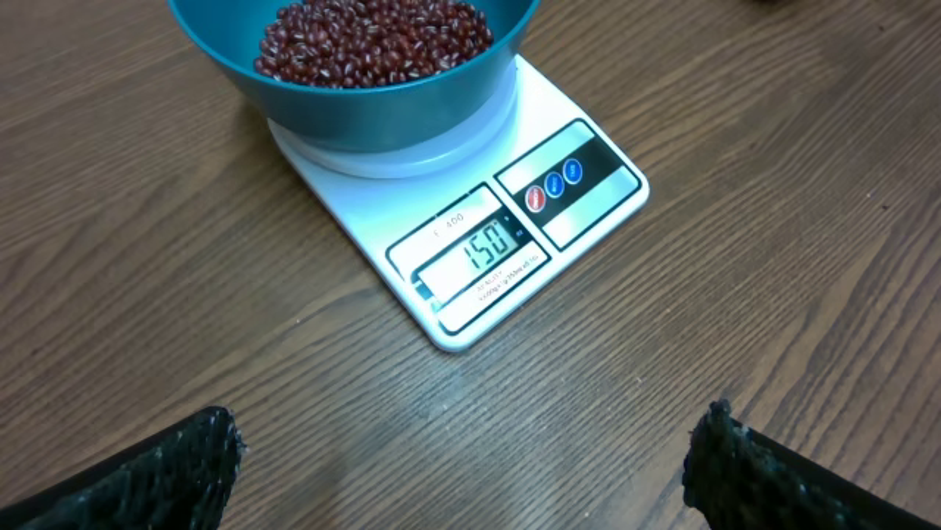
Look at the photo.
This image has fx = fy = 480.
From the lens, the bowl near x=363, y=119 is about 0.195 metres away.
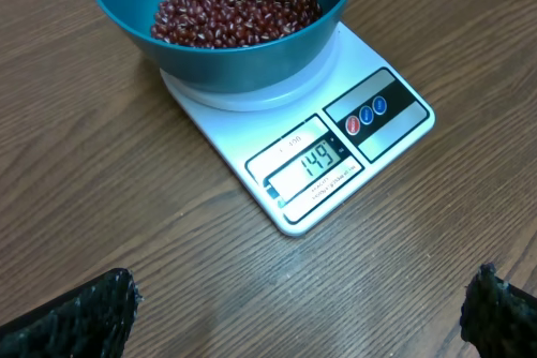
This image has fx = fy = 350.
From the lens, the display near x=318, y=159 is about 0.249 metres away.
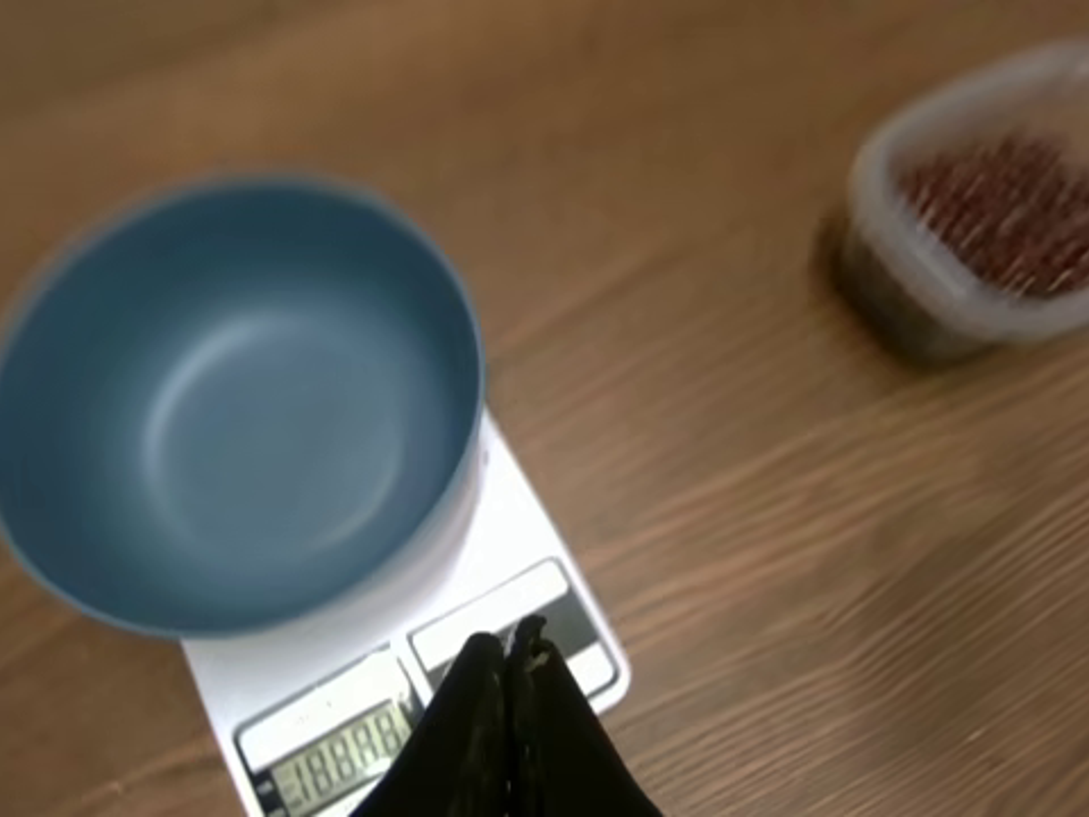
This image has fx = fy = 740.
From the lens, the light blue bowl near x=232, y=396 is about 0.306 metres away.
